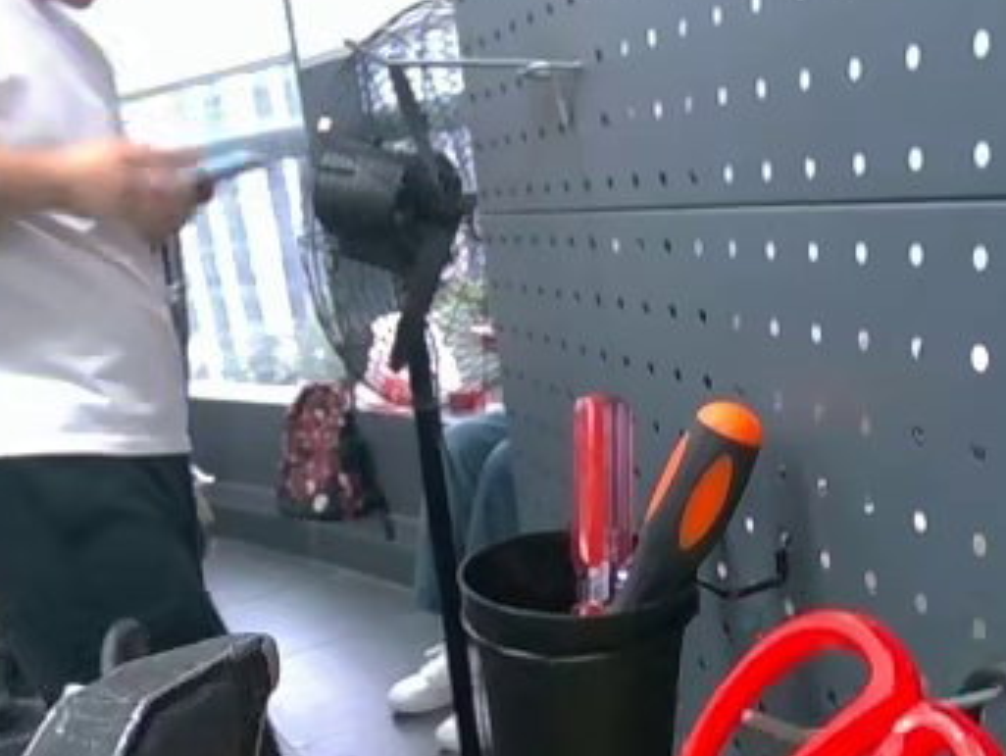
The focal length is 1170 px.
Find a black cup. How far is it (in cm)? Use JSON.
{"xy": [583, 689], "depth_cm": 38.2}
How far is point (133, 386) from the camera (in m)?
1.07
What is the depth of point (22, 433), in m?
1.03
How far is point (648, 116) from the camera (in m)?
0.46
